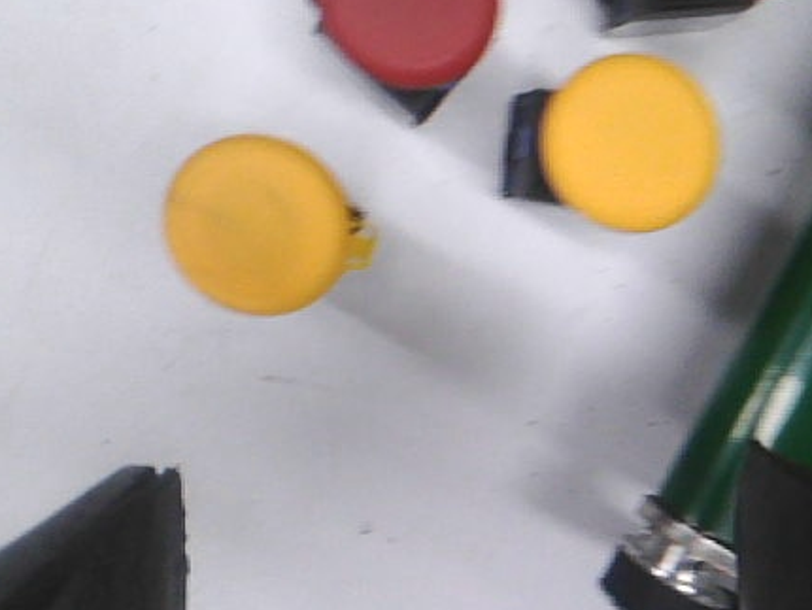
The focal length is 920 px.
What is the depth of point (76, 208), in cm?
25.5
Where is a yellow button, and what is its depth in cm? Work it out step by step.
Position in the image: (627, 140)
Edges: (541, 142), (718, 142)
Apparent span = 718 − 541 = 177 px
Physical span ≈ 3.8 cm
Distance from the camera = focal length × physical span / apparent span = 920 × 3.8 / 177 = 19.8 cm
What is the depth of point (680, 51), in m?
0.271
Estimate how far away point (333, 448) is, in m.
0.270
